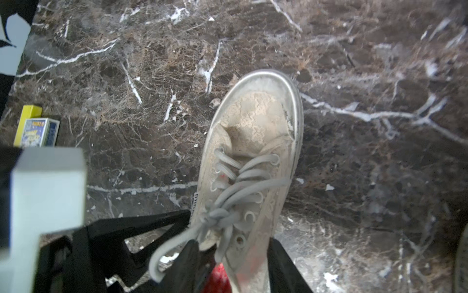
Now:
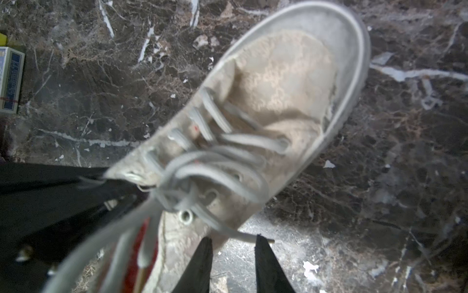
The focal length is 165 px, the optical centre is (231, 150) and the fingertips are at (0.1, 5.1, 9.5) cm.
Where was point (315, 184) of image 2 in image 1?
[322, 204]
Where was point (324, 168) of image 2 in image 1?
[326, 190]
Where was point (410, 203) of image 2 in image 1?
[396, 210]
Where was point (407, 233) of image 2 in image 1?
[400, 234]
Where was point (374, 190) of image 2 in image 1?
[367, 203]
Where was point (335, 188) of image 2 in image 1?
[338, 205]
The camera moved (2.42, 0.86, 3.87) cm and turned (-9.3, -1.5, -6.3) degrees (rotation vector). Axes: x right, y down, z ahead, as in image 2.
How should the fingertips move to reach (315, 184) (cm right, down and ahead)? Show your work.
Match in image 1: (322, 204)
Lens distortion: small
Without the rotation = (322, 204) rotated by (9.3, 1.5, 6.3) degrees = (319, 186)
Disparity in x = 319 - 315 = 4 px, too small to triangulate
Depth ≈ 13.5 cm
Right of the camera ≈ 6.9 cm
Down from the camera ≈ 2.6 cm
From the fingertips = (right, down, depth) - fingertips = (6.9, 2.6, 13.5) - (0.1, 5.1, 9.5) = (6.8, -2.5, 4.0) cm
Between the fingers? no
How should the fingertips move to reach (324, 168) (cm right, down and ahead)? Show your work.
Match in image 1: (326, 190)
Lens distortion: small
Without the rotation = (326, 190) rotated by (9.3, 1.5, 6.3) degrees = (325, 173)
Disparity in y = 173 - 168 = 5 px, too small to triangulate
Depth ≈ 13.4 cm
Right of the camera ≈ 7.6 cm
Down from the camera ≈ 1.3 cm
From the fingertips = (right, down, depth) - fingertips = (7.6, 1.3, 13.4) - (0.1, 5.1, 9.5) = (7.5, -3.8, 3.9) cm
Between the fingers? no
